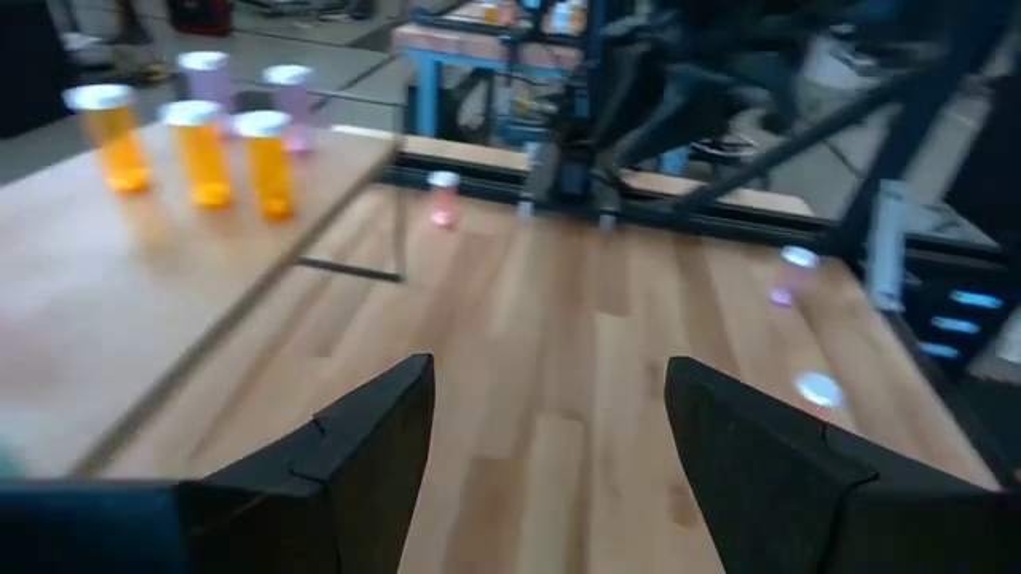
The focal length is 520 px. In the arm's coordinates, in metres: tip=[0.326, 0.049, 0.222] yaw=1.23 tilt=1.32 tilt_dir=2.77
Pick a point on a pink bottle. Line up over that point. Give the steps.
Pink bottle: at (289, 77)
Where the gripper would land: below the image
Offset right in the image ~ -0.173 m
Offset up in the image ~ 0.318 m
Image right, in the arm's axes = (cos(yaw), sin(yaw)) = (cos(1.23), sin(1.23)) = (0.334, 0.942)
Image up, in the arm's axes = (-sin(yaw), cos(yaw)) = (-0.942, 0.334)
Move = offset right * image right + offset up * image up = -0.173 * (0.334, 0.942) + 0.318 * (-0.942, 0.334) = (-0.357, -0.057) m
Target = tip + move = (0.326, 0.049) + (-0.357, -0.057) = (-0.031, -0.008) m
Distance to move = sqrt((-0.357)**2 + (-0.057)**2) = 0.362 m
Lined up to begin with (within 0.02 m)? 0.362 >= 0.02, so no
